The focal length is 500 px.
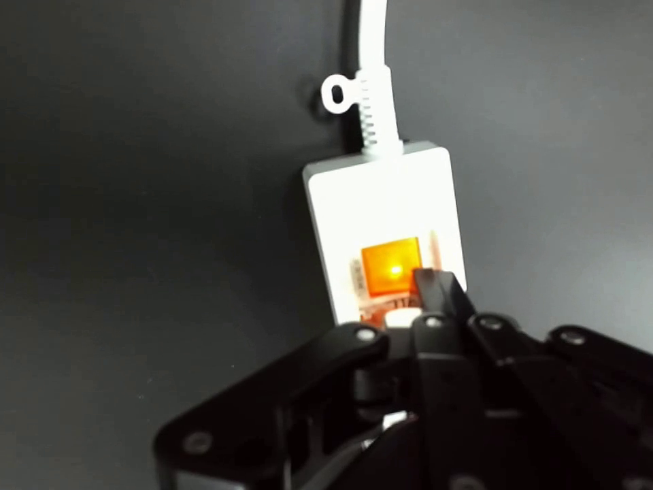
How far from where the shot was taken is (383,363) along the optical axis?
0.120 meters

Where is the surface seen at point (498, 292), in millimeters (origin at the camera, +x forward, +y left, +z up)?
(223, -78, -22)

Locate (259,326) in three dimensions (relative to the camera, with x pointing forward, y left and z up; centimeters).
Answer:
(21.5, 2.9, -3.5)

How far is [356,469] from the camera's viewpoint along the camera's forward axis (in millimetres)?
83

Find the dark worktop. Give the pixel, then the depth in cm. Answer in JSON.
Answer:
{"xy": [112, 224], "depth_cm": 19.8}

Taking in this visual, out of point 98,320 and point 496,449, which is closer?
point 496,449

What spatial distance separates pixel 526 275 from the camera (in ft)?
0.727

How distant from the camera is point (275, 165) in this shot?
7.73 inches

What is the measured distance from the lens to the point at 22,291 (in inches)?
7.98

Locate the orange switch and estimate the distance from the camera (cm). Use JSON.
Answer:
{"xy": [390, 265], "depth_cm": 17.6}

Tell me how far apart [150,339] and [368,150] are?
120 mm

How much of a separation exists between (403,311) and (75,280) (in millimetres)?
130

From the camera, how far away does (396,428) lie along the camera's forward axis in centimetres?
9.2

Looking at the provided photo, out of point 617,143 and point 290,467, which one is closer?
point 290,467

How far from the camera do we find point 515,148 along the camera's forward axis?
20.5 cm

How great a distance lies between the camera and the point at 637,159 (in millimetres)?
212

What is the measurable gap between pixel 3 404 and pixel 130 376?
53 mm

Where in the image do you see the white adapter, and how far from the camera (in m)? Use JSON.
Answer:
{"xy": [380, 198], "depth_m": 0.171}

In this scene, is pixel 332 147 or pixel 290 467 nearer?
pixel 290 467

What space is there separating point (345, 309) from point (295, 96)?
0.270ft
